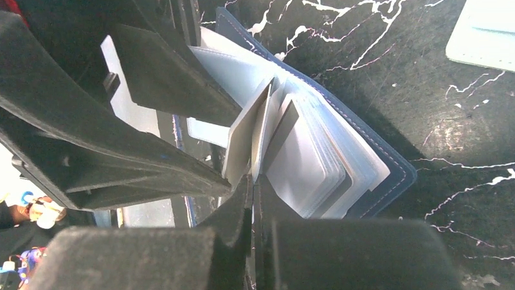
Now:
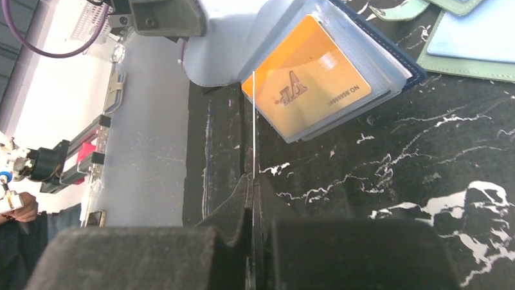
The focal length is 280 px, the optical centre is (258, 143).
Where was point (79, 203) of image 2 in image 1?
hidden
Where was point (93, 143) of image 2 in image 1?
hidden
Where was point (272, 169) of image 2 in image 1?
hidden
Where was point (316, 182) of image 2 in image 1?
hidden
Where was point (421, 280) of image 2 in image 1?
on the gripper
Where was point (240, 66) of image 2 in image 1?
moved
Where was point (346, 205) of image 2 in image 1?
hidden
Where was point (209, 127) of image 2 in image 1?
[176, 129]
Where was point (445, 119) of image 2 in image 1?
[513, 173]
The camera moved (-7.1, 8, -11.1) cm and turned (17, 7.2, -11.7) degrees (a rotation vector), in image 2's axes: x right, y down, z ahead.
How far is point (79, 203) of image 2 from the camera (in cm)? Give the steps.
Match in image 1: hidden, so can't triangulate
Estimated depth ≈ 83.4 cm
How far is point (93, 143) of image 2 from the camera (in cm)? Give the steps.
Match in image 1: hidden, so can't triangulate
Estimated depth ≈ 82.4 cm
